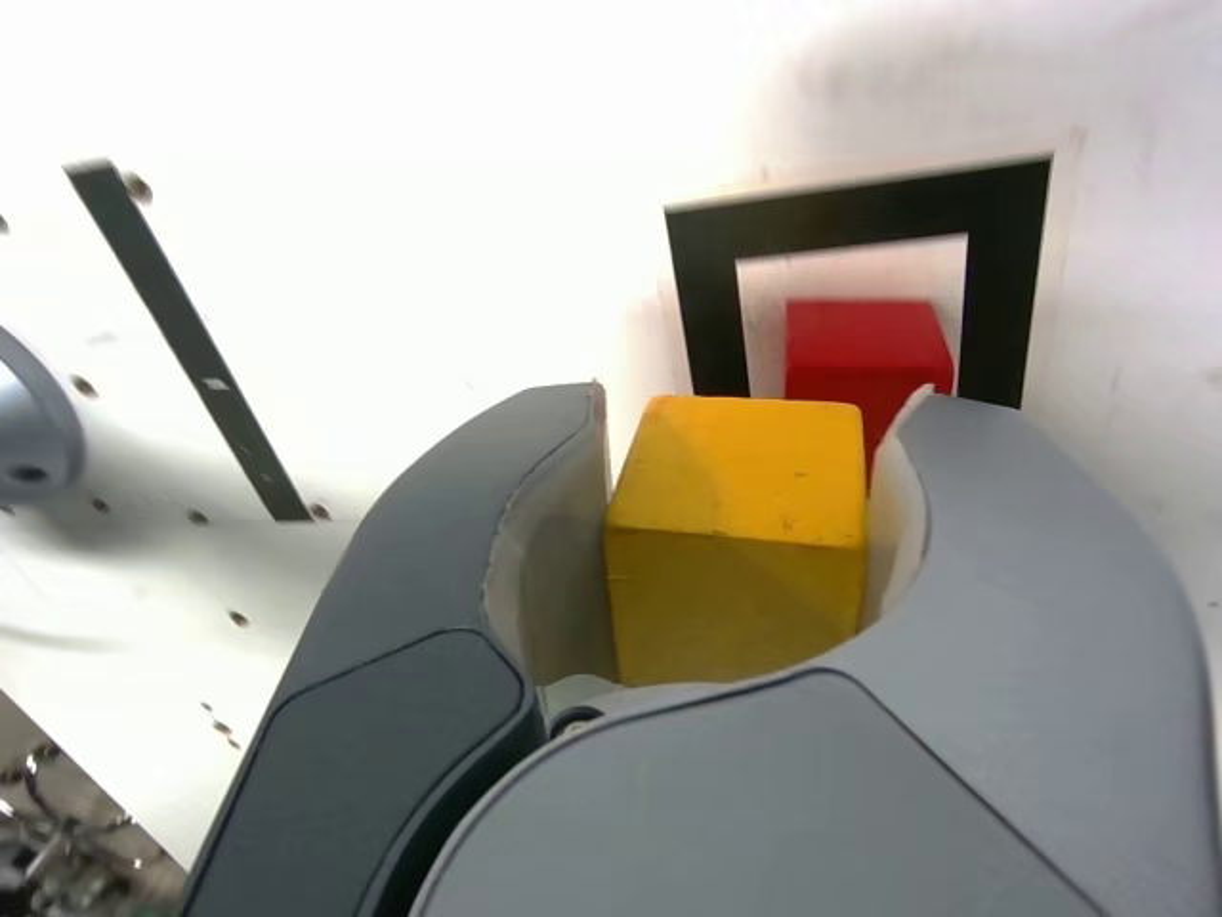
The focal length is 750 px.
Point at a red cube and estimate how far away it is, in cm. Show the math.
Position in the image: (854, 352)
Opposite edges: (785, 383), (951, 383)
Apparent span = 951 − 785 = 166 px
Actual span ≈ 3.9 cm
Depth = focal length × actual span / apparent span = 750 × 3.9 / 166 = 17.6 cm
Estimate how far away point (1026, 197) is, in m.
0.189
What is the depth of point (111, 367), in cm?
28.7
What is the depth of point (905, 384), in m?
0.182
